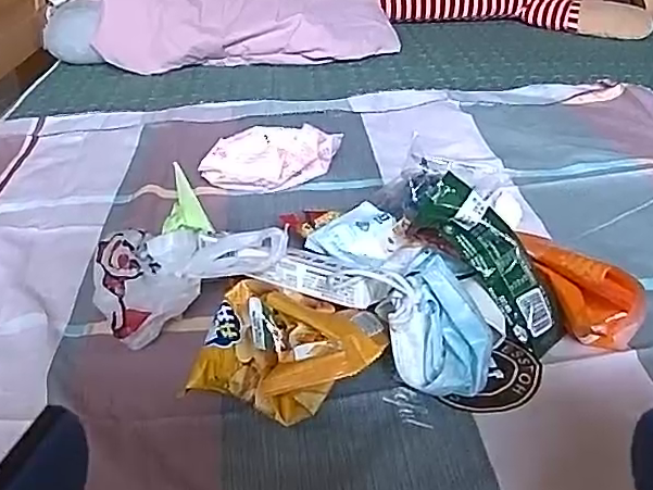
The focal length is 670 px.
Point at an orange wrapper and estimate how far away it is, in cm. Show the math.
Position in the image: (591, 288)
Opposite edges: (563, 324), (589, 256)
Span in pixels = √((589 − 563)² + (324 − 256)²) = 73 px
Actual span ≈ 5.0 cm
Distance = focal length × actual span / span in pixels = 670 × 5.0 / 73 = 45.9 cm
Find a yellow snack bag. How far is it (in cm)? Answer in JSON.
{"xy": [276, 359], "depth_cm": 39.7}
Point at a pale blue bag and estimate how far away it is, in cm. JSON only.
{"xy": [439, 331], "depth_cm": 40.3}
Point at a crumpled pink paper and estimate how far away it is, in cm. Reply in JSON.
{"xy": [271, 158], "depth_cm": 63.6}
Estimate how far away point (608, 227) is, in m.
0.58
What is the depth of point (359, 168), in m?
0.69
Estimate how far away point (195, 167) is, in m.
0.70
